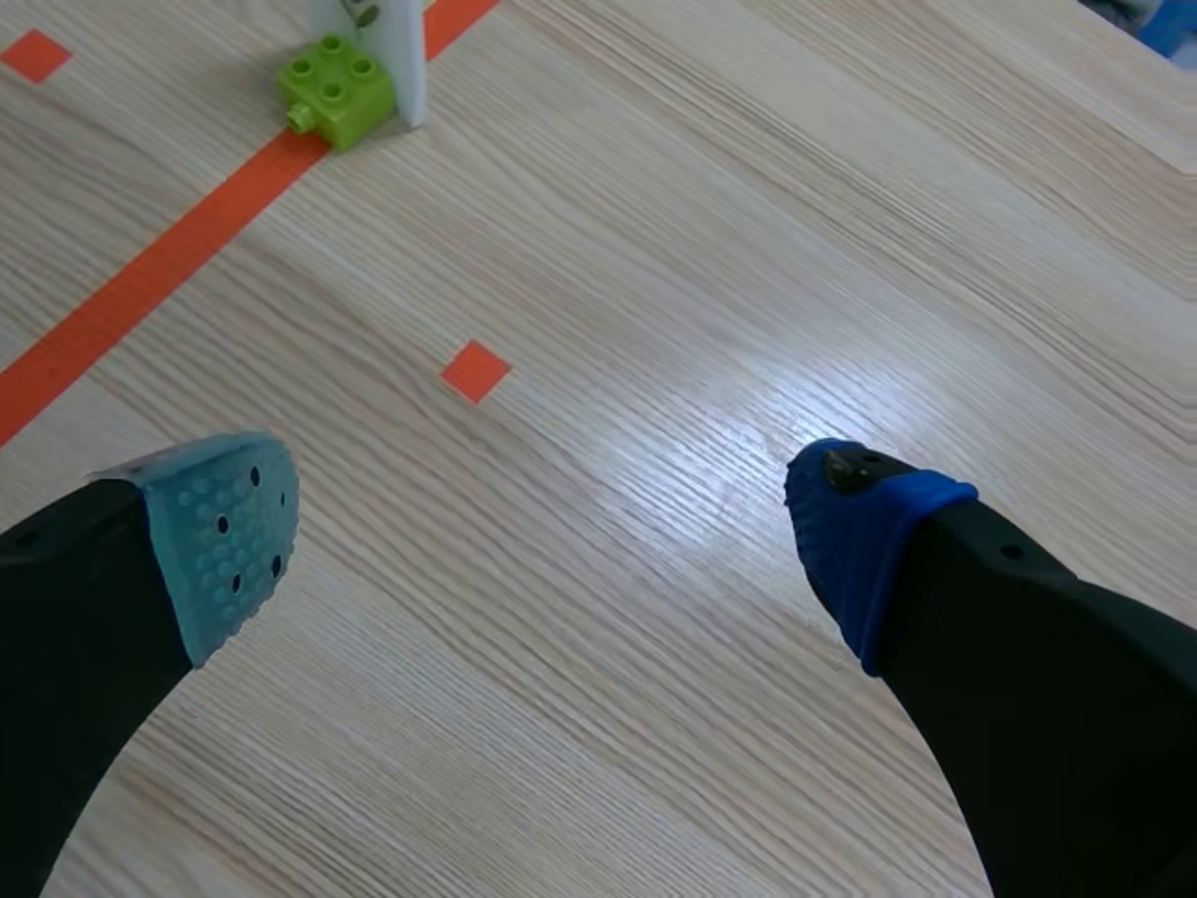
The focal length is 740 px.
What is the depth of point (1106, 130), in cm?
39.1
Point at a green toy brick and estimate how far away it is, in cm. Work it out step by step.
Location: (339, 92)
Edge pixels: (292, 126), (374, 61)
Apparent size = sqrt((374 - 292)^2 + (126 - 61)^2) = 105 px
Physical size ≈ 4.3 cm
Distance from the camera = focal length * physical size / apparent size = 740 * 4.3 / 105 = 30.3 cm
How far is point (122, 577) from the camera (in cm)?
8.5
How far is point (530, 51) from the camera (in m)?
0.336
